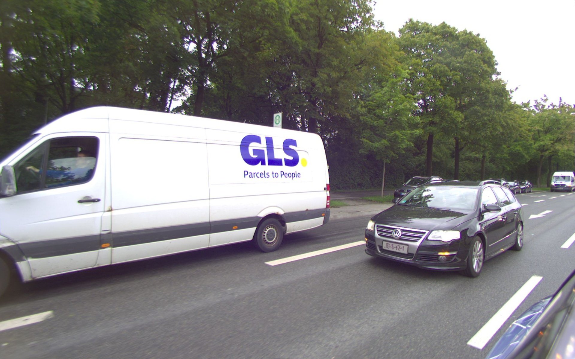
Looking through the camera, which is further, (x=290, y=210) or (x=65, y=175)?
(x=290, y=210)

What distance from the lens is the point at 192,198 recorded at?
5.04 meters

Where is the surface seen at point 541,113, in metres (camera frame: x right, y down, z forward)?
(34.22, -7.96, 39.39)

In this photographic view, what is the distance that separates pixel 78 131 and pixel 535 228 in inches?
465

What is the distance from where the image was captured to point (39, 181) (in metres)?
3.80

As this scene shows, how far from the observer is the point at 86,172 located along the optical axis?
167 inches

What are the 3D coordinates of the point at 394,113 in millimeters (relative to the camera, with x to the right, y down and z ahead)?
(7814, -4259, 20952)

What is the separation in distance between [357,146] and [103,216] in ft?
81.5

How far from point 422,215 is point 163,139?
4.42 m

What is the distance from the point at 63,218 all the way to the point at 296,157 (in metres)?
4.35

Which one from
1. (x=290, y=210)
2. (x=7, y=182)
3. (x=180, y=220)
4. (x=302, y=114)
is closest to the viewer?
(x=7, y=182)

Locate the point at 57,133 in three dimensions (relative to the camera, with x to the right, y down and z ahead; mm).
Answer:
(-3035, -554, 3987)

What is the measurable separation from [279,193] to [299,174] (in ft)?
2.41

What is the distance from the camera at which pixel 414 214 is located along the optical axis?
4928 mm

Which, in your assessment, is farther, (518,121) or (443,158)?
(443,158)

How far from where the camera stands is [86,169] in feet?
13.6

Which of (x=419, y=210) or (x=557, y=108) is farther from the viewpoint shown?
(x=557, y=108)

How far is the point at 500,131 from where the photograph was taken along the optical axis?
2575 centimetres

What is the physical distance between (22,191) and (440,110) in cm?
2444

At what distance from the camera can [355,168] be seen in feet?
90.2

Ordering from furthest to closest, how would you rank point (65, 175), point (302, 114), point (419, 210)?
point (302, 114)
point (419, 210)
point (65, 175)

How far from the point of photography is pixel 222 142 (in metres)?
5.53

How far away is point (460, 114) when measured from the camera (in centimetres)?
2061
